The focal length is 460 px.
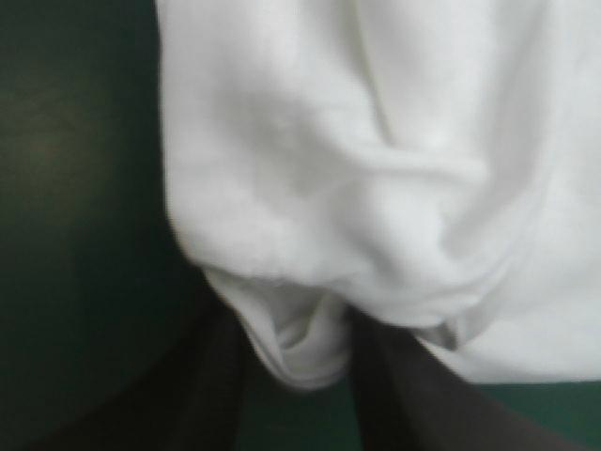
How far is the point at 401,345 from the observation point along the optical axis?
0.292ft

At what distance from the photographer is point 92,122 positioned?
0.095m

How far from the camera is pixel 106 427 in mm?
63

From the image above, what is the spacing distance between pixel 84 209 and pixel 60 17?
38 mm

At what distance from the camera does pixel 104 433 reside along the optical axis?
0.201ft

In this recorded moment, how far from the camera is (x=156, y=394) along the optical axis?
7.3 centimetres

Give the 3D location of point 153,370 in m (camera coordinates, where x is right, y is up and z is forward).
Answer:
(-0.025, -0.029, 0.081)

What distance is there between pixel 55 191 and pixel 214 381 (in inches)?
2.04

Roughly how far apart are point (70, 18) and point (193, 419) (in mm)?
75

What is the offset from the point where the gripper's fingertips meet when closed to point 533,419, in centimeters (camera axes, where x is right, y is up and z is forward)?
(6.5, -2.9, 1.1)

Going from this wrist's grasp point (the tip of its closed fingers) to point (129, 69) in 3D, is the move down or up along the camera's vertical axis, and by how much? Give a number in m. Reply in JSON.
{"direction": "up", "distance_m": 0.058}

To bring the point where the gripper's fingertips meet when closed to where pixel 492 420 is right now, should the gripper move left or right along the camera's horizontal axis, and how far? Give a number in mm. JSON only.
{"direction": "right", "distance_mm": 26}

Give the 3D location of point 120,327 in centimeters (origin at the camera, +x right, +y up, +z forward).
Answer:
(-4.0, -2.9, 10.8)

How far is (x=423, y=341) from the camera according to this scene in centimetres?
10.7

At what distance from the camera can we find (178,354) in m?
0.086

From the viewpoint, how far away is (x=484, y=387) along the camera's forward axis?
126 mm

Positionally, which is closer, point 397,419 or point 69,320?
point 397,419

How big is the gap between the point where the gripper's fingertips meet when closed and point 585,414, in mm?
86

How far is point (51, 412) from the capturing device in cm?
11.2

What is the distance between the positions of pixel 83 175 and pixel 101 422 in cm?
5.2

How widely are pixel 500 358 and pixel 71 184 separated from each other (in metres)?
0.106

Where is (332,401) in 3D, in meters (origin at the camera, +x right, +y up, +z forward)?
(0.010, -0.053, 0.123)

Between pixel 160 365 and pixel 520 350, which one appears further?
pixel 520 350

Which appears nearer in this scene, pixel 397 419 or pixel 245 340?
pixel 397 419
